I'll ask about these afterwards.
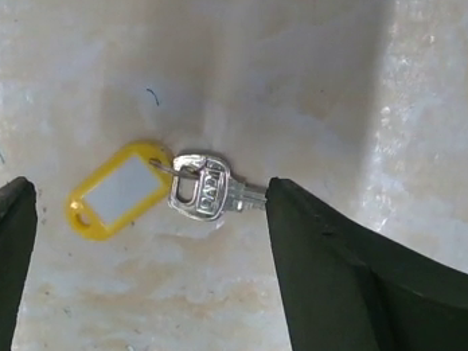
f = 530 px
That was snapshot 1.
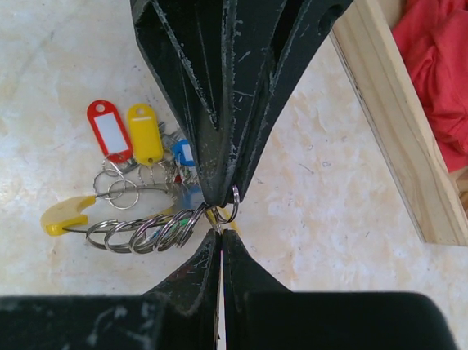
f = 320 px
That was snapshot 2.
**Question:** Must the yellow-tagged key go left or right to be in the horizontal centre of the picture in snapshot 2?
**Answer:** right

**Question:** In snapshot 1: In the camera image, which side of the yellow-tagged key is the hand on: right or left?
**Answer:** right

